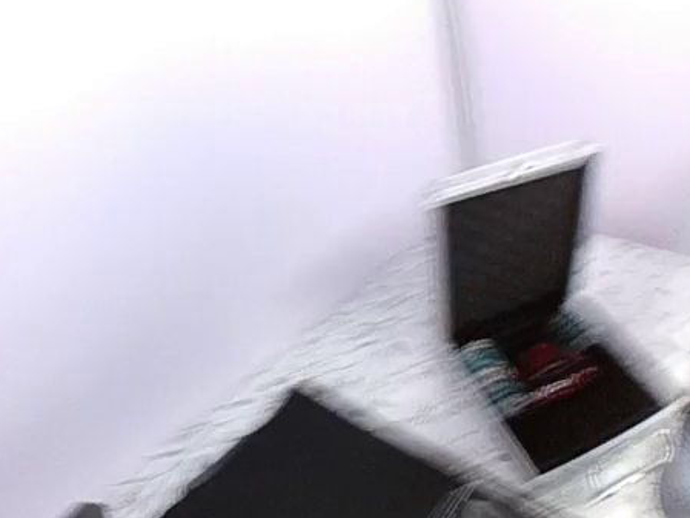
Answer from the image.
**Find the distance between point (629, 232) and the camera.**
81.7 cm

**Find the distance between point (334, 17) and the camera.**
63.5 cm

**Find the distance between point (255, 145) and the camera.**
58.8 cm

